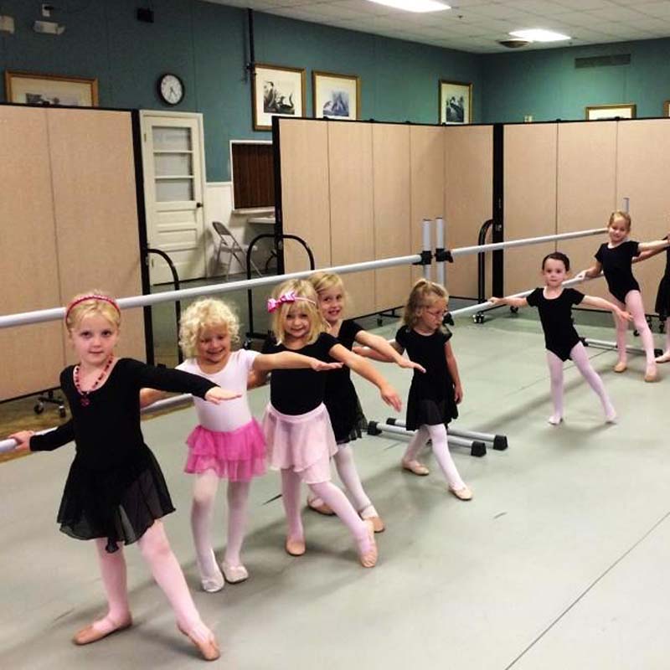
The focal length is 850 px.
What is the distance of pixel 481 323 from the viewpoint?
7648mm

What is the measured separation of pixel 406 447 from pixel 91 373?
7.29ft

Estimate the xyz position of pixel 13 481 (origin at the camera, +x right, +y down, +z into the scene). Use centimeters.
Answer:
(-149, 68, 393)

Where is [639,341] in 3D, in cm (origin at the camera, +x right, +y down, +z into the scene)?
(243, 5, 677)

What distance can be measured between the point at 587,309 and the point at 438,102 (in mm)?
7455

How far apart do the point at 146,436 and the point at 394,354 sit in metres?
2.03

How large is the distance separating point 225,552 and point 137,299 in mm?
1034

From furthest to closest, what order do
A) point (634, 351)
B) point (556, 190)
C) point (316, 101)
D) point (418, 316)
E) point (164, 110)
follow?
point (316, 101)
point (164, 110)
point (556, 190)
point (634, 351)
point (418, 316)

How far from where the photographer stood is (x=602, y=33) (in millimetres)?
13000

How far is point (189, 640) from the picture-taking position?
2.54 m

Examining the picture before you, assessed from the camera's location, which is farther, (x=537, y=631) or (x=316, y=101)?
(x=316, y=101)

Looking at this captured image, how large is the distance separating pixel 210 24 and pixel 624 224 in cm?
654

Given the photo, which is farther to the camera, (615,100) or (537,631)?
(615,100)

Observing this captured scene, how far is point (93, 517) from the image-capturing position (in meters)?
2.38

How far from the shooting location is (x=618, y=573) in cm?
291

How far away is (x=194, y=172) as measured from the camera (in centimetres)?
1073

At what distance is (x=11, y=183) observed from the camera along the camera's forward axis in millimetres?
4875

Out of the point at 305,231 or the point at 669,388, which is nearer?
the point at 669,388

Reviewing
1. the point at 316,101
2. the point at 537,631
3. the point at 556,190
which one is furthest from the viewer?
the point at 316,101

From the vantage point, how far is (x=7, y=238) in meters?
4.91

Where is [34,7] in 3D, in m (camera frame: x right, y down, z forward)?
(-3.02, -3.29, 8.53)

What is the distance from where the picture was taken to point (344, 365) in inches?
113

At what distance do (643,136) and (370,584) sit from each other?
5603 millimetres
